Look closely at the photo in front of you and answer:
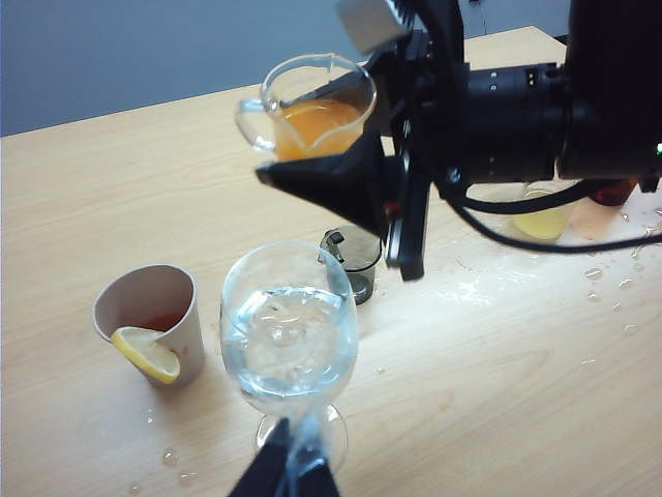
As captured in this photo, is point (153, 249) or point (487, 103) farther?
point (153, 249)

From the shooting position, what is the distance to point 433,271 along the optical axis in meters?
0.500

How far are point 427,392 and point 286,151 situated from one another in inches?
10.06

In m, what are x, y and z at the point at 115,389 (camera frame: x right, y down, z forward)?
(-0.194, 0.121, 0.409)

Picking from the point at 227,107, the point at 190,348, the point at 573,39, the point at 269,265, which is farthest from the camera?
the point at 227,107

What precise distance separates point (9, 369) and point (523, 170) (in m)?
0.453

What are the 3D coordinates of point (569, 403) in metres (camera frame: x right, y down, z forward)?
(0.196, 0.131, 0.404)

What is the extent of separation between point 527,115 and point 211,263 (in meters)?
0.372

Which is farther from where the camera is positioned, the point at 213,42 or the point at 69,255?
the point at 213,42

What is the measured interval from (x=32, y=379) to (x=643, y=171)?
47.9cm

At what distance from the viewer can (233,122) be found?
0.681 m

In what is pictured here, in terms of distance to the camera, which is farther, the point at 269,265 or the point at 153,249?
the point at 153,249

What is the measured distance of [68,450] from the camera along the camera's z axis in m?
0.374

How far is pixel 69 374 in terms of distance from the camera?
16.45 inches

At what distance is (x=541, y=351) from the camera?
43.7cm

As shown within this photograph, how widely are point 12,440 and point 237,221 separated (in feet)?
0.956

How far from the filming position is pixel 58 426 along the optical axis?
387mm

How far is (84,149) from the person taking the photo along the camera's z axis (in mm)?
636

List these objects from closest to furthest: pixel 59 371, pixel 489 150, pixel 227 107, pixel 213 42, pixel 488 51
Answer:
pixel 489 150, pixel 59 371, pixel 227 107, pixel 488 51, pixel 213 42

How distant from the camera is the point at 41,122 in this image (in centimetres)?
168.4

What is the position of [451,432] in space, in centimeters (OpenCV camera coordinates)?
(9.2, 15.0, 38.7)

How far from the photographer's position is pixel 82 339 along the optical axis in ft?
1.450

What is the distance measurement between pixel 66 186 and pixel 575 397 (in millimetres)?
605
